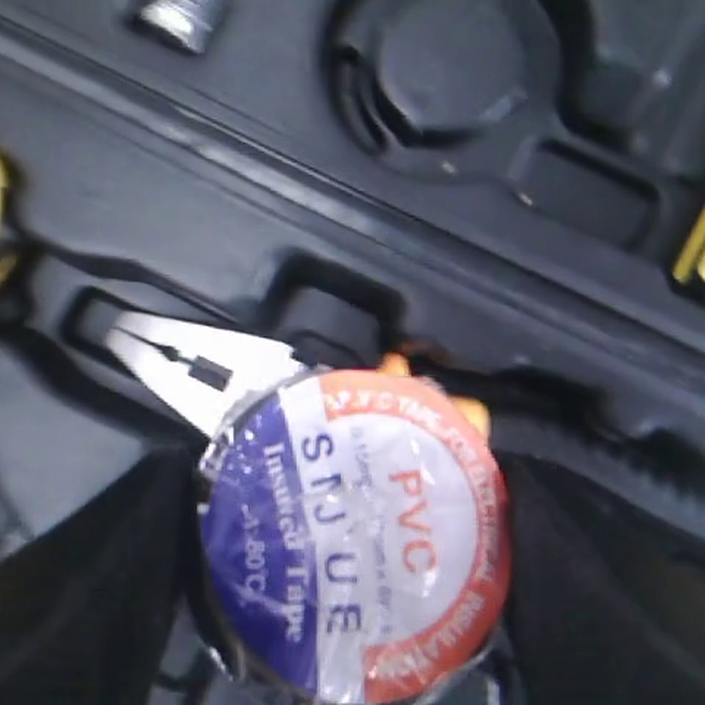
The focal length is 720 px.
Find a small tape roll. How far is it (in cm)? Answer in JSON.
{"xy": [385, 528], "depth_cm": 8.9}
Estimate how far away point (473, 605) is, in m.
0.072
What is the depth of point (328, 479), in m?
0.104
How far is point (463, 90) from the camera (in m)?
0.164
